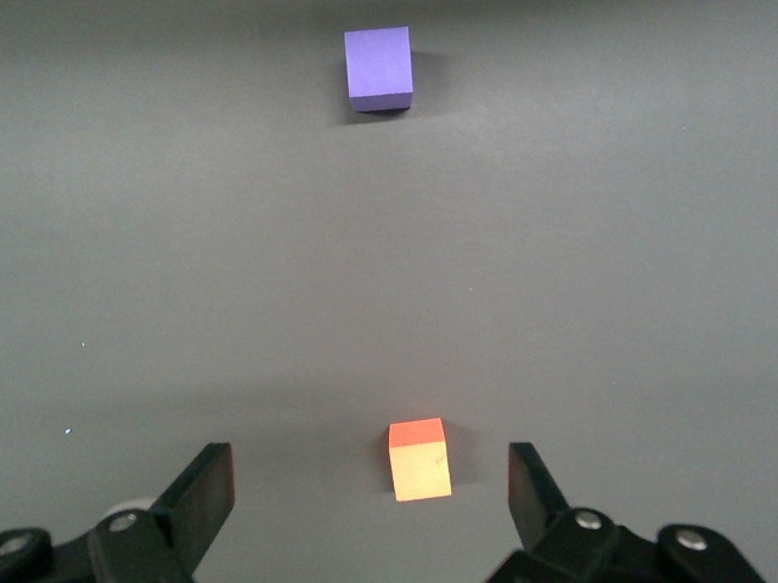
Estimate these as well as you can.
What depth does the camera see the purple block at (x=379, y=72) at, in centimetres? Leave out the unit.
45.1
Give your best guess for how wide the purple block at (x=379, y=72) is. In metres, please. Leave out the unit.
0.062
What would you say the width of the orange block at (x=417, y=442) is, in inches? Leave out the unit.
2.3
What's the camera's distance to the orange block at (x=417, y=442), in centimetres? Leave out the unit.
50.2
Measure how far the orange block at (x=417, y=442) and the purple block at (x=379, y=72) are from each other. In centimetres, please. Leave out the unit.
37.8
